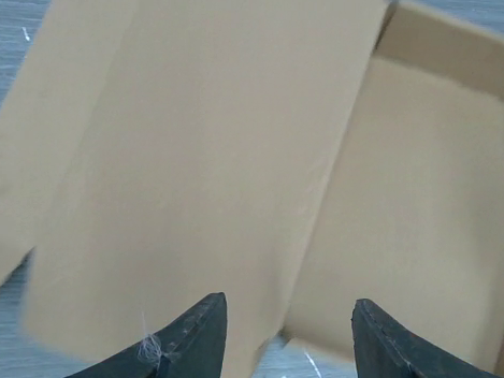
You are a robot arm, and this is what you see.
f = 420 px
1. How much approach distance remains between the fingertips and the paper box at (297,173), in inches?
5.7 inches more.
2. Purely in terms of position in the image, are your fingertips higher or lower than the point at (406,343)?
The fingertips are higher in the image.
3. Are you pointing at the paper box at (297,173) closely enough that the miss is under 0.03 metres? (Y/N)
N.
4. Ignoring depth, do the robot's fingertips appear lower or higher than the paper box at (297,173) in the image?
In the image, the robot's fingertips appear lower than the paper box at (297,173).
